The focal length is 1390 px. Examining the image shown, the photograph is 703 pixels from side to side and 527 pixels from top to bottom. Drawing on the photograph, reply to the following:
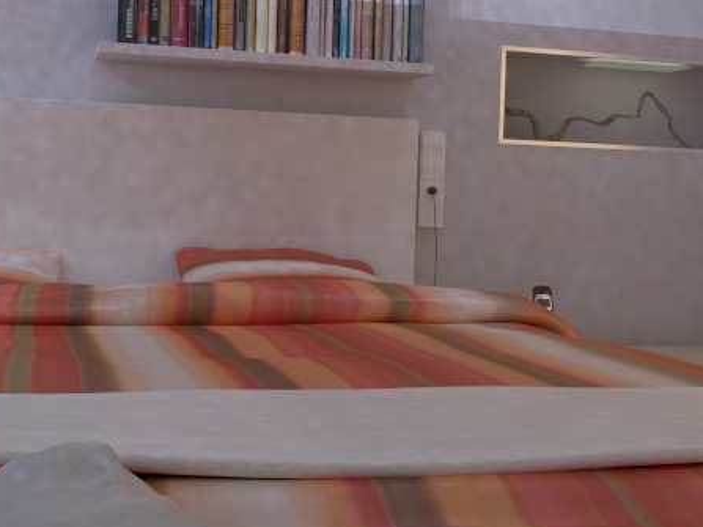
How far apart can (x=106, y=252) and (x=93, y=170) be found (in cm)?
22

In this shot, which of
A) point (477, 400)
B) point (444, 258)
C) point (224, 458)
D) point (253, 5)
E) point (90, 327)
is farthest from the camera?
point (444, 258)

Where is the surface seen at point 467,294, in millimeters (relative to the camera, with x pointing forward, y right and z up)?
(3172, 265, -72)

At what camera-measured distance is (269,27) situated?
388 cm

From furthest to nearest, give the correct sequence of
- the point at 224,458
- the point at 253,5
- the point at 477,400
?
the point at 253,5 → the point at 477,400 → the point at 224,458

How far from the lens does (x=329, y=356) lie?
2272mm

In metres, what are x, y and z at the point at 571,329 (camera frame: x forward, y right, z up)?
(3.23, 0.51, -0.15)

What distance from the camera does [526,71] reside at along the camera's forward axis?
4572mm

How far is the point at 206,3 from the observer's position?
3.83 metres

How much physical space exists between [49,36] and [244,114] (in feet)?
1.85

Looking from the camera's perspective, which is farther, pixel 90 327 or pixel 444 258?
pixel 444 258

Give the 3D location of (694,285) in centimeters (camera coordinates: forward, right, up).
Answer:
(442, 110, -7)

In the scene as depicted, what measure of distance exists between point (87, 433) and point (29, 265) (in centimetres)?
250

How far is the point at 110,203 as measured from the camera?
3.90 metres

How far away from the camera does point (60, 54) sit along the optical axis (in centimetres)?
395

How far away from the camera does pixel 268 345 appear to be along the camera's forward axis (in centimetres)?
249

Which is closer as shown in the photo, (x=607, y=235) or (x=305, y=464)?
(x=305, y=464)

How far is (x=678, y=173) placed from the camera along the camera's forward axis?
439cm

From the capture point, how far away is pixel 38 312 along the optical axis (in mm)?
2861

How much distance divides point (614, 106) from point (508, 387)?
9.87ft

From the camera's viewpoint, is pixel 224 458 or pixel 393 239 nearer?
pixel 224 458

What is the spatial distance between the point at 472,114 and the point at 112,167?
1.08m

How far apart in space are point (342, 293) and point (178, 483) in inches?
71.2
